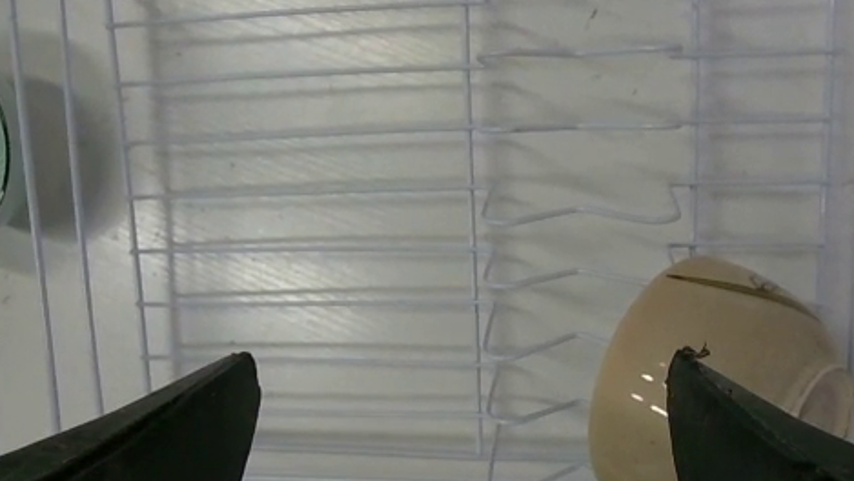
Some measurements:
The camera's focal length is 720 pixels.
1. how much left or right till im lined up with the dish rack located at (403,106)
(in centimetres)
Estimate: 3.9 centimetres left.
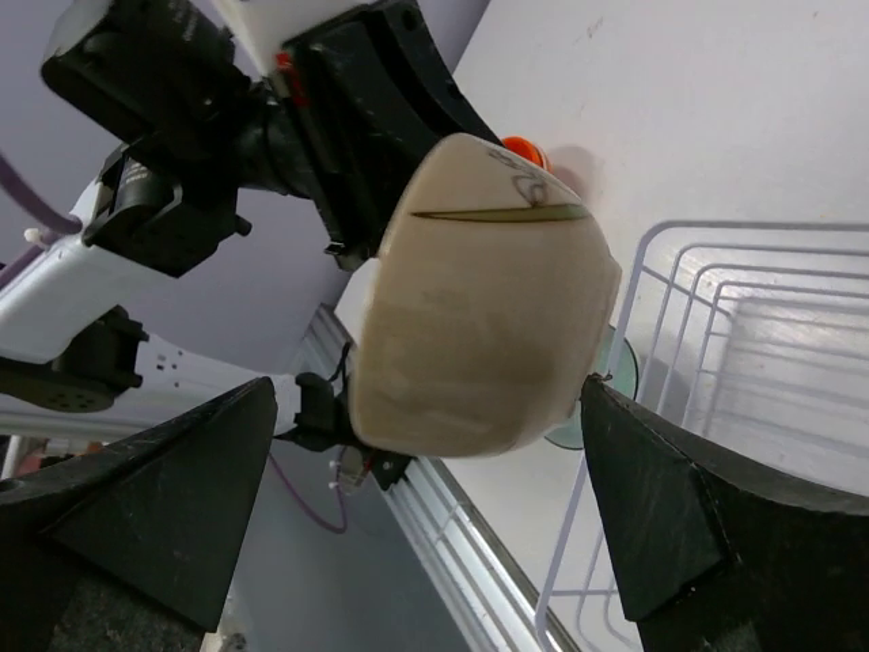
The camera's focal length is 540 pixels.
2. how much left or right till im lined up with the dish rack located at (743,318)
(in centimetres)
Estimate: 24.1 centimetres right.
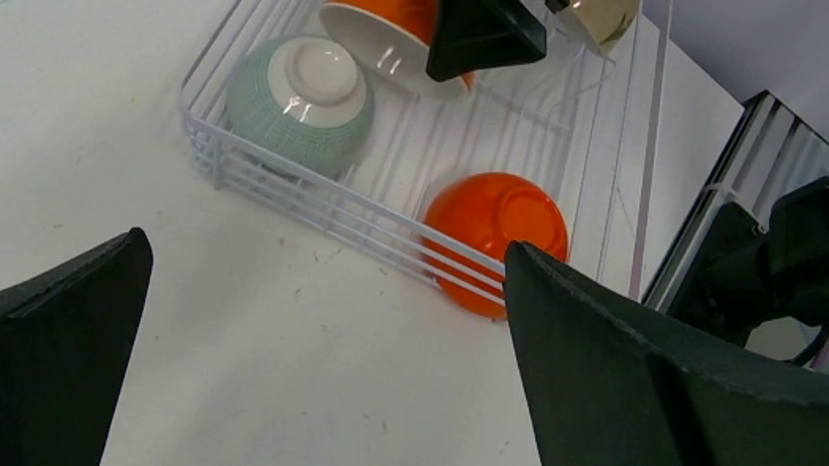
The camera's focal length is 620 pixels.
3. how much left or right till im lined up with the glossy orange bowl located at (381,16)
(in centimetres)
Estimate: 2.1 centimetres right.
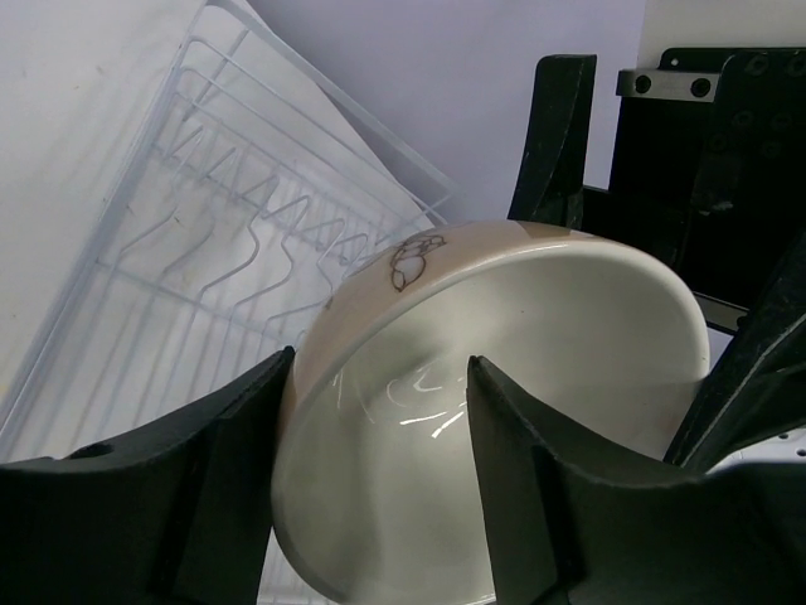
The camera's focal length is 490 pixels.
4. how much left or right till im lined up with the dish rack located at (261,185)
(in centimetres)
Estimate: 13.1 centimetres left.
